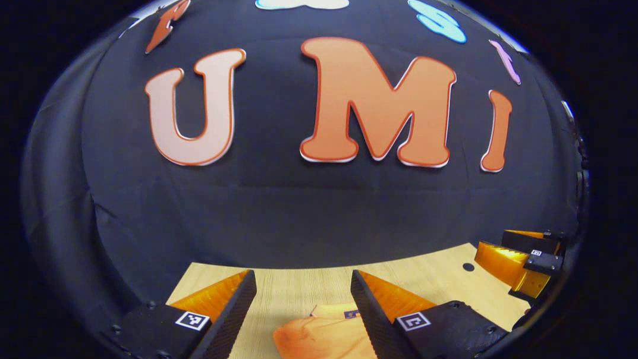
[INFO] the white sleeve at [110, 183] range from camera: not found
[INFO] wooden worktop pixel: [304, 285]
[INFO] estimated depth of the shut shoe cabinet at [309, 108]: not found
